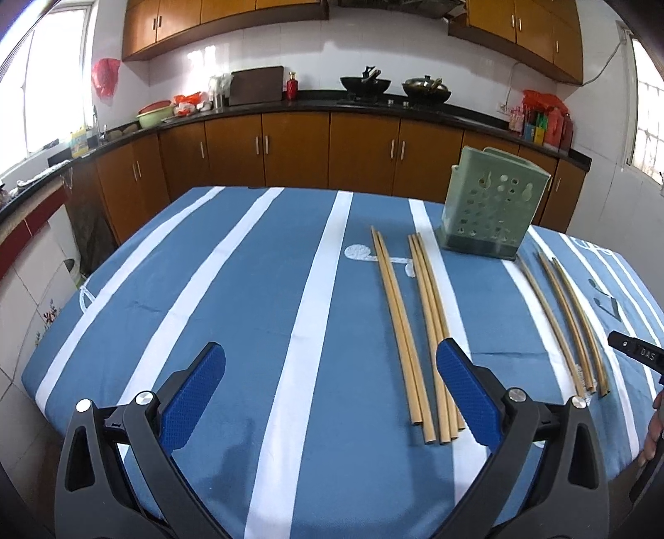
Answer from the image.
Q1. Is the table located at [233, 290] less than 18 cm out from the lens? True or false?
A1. false

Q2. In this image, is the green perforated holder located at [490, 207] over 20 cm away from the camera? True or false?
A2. true

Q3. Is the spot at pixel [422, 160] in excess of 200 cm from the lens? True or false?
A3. false

